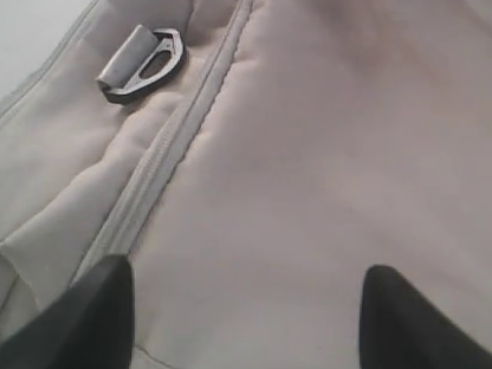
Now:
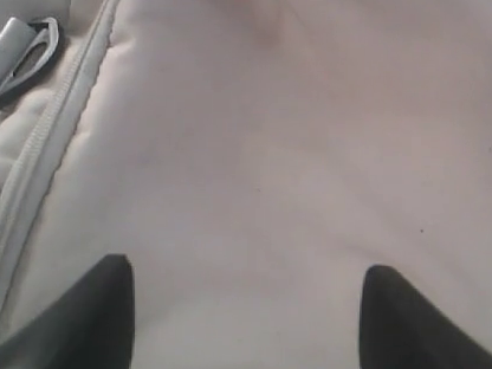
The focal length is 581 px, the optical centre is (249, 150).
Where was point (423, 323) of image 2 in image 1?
on the gripper
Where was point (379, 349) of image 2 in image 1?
on the gripper
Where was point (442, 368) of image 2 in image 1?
on the gripper
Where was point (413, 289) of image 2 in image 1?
on the gripper
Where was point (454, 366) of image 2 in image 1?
on the gripper
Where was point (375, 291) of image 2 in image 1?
on the gripper
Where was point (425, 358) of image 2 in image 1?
on the gripper
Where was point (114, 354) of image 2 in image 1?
on the gripper
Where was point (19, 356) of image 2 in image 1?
on the gripper
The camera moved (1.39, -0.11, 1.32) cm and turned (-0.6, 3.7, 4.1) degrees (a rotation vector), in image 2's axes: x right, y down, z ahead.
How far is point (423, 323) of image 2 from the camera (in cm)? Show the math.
Match in image 1: it moves with the camera, so can't triangulate
Estimated depth ≈ 9.3 cm
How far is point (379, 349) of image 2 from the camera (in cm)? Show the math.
Match in image 1: it moves with the camera, so can't triangulate
Estimated depth ≈ 10.5 cm
